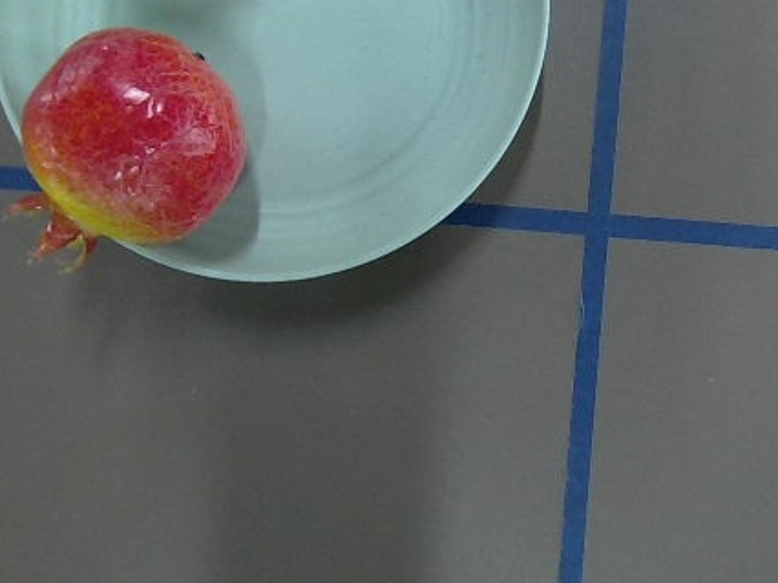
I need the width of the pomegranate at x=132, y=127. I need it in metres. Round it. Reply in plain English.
Approximately 0.08 m.
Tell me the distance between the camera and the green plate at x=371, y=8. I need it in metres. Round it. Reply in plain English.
0.37 m.
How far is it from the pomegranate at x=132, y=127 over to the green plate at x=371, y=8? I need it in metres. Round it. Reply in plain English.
Somewhere around 0.12 m.
